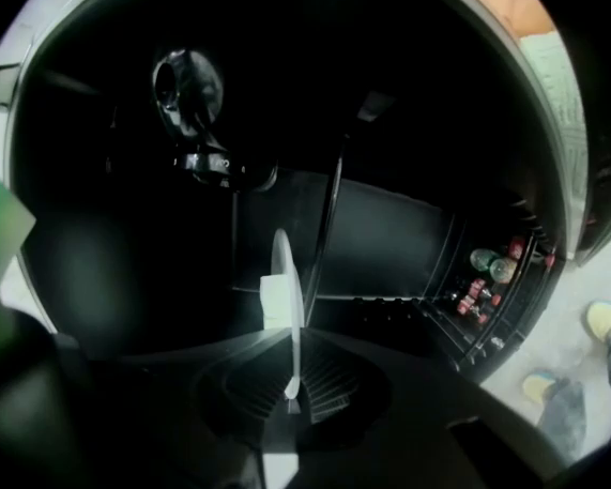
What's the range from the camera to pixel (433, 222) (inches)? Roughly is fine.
~13 in
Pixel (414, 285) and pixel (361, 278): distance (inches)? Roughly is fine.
~6 in
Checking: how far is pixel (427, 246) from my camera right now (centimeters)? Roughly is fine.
~34 cm
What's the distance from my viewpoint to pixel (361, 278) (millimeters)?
~364 mm
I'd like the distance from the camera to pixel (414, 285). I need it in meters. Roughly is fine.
~0.38 m
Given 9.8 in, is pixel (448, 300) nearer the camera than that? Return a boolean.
False
